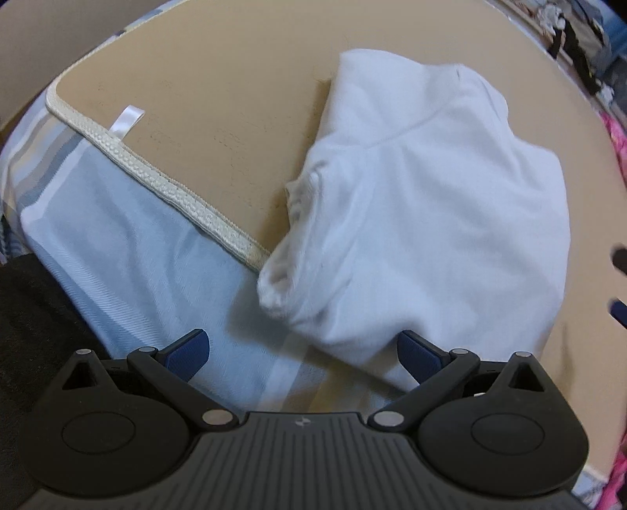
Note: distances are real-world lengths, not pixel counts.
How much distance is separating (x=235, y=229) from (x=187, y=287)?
0.155 ft

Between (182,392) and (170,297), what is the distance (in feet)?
0.348

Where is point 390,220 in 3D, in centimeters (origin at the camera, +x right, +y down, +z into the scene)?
(5.5, -3.3, 17.3)

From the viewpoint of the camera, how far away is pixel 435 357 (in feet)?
0.344

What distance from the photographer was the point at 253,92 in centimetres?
20.6

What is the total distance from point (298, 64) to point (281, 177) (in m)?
0.135

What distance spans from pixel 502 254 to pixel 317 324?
15.7 cm

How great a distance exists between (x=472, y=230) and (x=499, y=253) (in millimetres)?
33

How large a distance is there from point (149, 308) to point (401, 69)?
28.1 cm

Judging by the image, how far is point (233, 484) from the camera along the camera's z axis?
43 millimetres

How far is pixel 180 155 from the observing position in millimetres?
182

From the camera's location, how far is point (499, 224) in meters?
0.183

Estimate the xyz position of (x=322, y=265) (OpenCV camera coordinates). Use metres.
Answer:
(0.010, -0.004, 0.145)

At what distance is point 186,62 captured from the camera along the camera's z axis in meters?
0.203

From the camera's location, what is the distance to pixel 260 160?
193 mm

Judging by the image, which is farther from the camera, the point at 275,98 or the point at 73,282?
the point at 275,98

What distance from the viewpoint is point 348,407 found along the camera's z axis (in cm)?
17.5

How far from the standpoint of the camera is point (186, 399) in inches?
2.71

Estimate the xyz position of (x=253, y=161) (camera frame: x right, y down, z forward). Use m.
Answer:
(-0.034, -0.079, 0.192)
